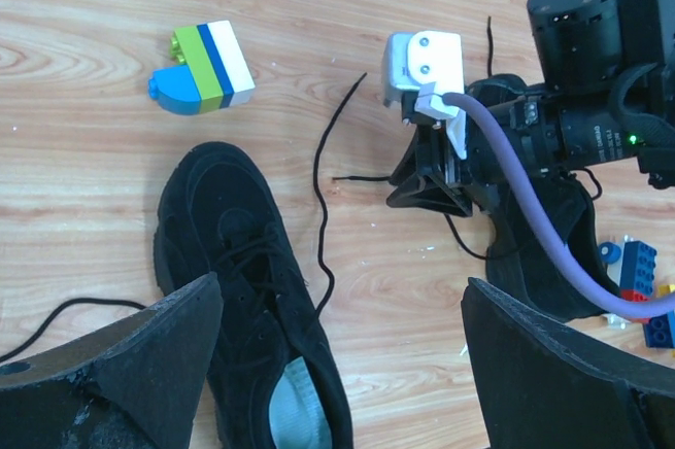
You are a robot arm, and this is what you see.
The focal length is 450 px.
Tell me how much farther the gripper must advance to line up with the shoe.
About 21 mm.
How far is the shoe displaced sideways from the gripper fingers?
45 mm left.
